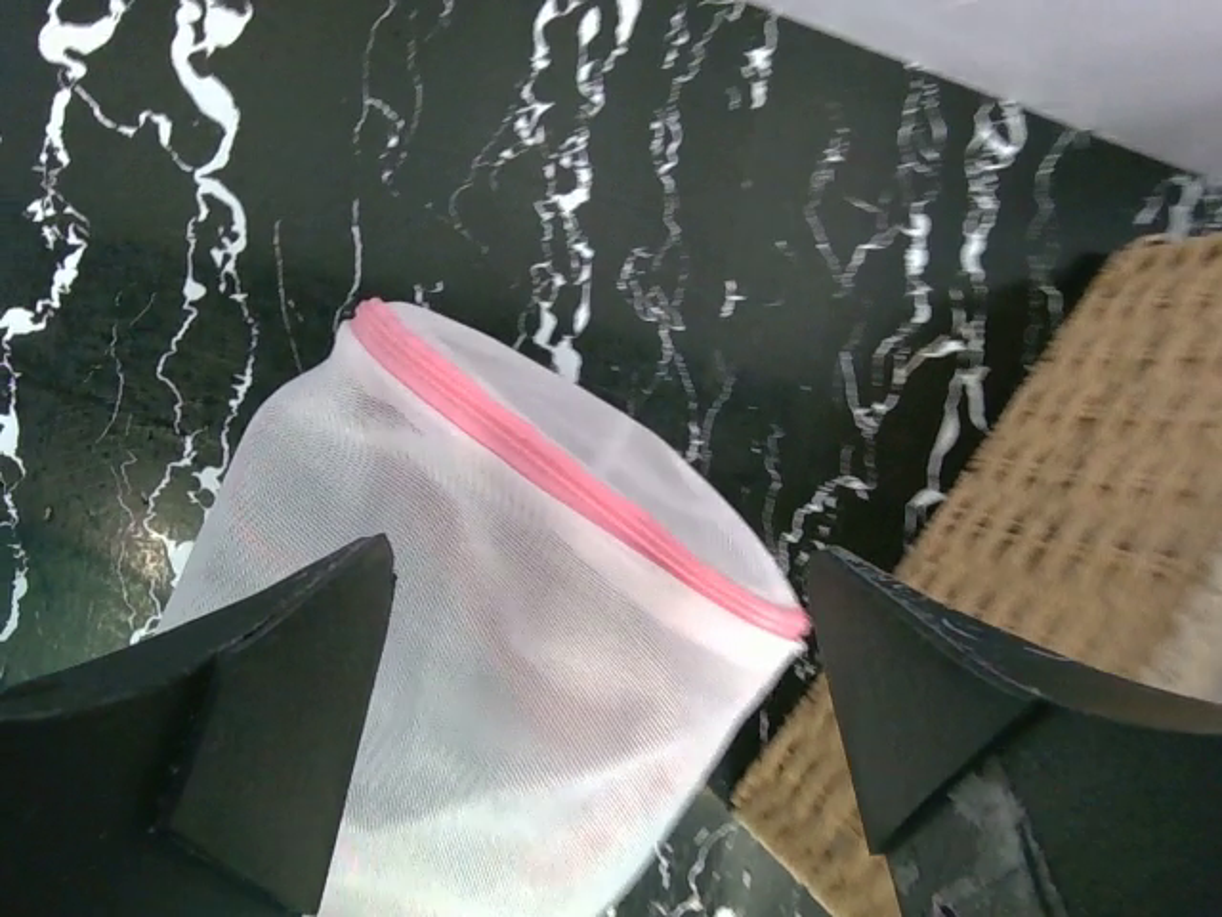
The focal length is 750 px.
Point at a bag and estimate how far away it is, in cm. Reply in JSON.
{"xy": [596, 621], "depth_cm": 16.4}
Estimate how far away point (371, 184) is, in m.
0.285
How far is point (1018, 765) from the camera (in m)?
0.069
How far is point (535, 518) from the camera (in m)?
0.162
